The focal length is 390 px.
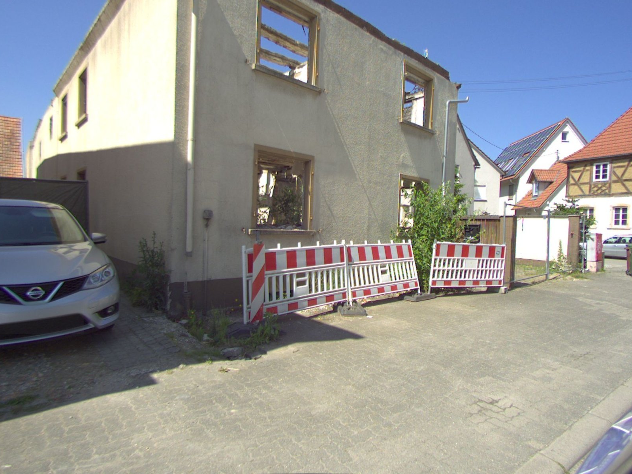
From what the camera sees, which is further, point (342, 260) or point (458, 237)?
point (458, 237)

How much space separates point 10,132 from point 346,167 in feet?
117

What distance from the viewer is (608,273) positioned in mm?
13606

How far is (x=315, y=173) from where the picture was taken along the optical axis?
727 cm

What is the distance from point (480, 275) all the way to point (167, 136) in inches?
321

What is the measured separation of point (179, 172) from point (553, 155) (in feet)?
142

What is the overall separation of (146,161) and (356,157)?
4.00 metres

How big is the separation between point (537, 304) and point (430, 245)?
2.31m

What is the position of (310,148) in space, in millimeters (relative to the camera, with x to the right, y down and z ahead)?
(-103, -1560, 7135)

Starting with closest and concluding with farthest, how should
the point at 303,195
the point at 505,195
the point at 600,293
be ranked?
the point at 303,195, the point at 600,293, the point at 505,195

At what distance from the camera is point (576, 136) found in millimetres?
39360

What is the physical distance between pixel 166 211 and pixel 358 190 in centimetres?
398

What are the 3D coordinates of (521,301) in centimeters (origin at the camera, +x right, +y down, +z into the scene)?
(413, 124, 795)

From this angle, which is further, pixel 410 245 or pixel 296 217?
pixel 410 245

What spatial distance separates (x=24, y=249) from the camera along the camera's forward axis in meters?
4.03

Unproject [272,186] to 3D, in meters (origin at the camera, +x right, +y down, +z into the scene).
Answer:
(-1.20, -1.33, 10.69)

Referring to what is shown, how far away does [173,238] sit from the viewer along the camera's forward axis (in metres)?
5.45

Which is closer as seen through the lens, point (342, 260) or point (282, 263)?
point (282, 263)

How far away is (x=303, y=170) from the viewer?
747 centimetres

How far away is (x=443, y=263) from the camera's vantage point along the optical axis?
29.6ft

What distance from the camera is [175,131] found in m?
5.39

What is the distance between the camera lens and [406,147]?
30.5 feet

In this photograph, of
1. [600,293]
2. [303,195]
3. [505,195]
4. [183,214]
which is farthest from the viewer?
[505,195]
